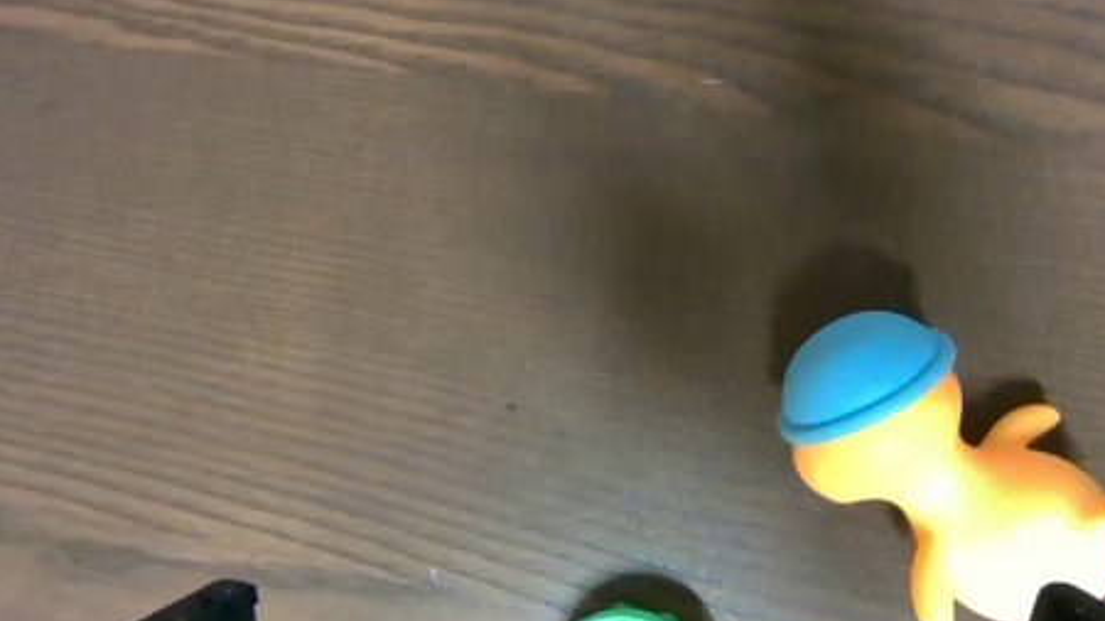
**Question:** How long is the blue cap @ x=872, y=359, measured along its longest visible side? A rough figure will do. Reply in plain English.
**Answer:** The longest side of the blue cap @ x=872, y=359 is approximately 2 in.

